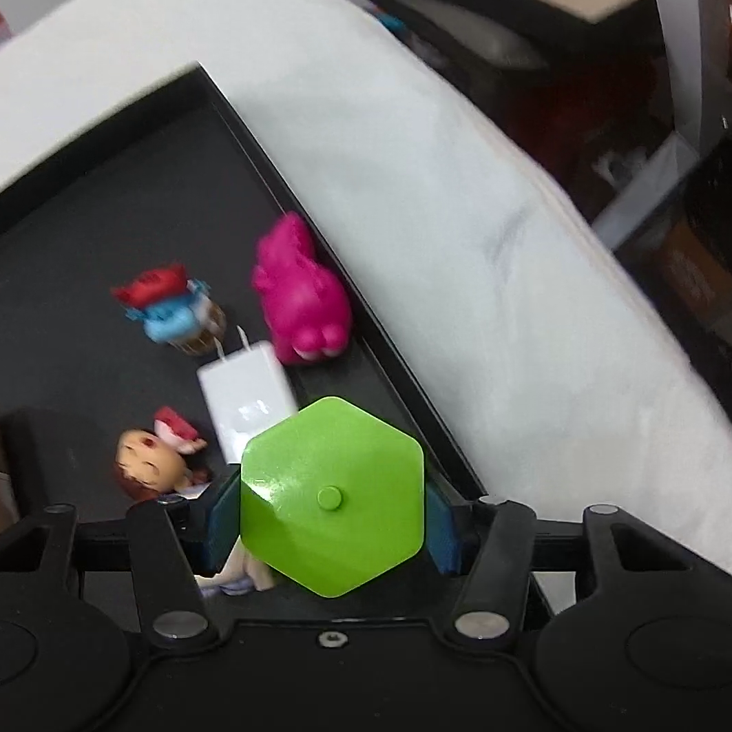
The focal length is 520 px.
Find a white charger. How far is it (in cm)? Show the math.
Location: (245, 398)
Edge pixels: (207, 407), (286, 378)
Apparent size = √((286 - 207)² + (407 - 378)²) = 84 px
True size ≈ 3.5 cm
Depth = focal length × true size / apparent size = 520 × 3.5 / 84 = 21.7 cm
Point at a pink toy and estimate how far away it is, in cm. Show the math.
Location: (301, 306)
Edge pixels: (259, 302), (337, 276)
Apparent size = √((337 - 259)² + (302 - 276)²) = 82 px
True size ≈ 3.4 cm
Depth = focal length × true size / apparent size = 520 × 3.4 / 82 = 21.6 cm
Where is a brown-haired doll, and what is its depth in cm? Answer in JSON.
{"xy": [153, 463], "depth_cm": 19.3}
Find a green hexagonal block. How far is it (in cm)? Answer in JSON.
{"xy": [332, 495], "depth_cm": 12.2}
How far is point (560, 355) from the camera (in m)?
0.20
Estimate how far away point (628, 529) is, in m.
0.08
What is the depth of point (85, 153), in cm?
27.3
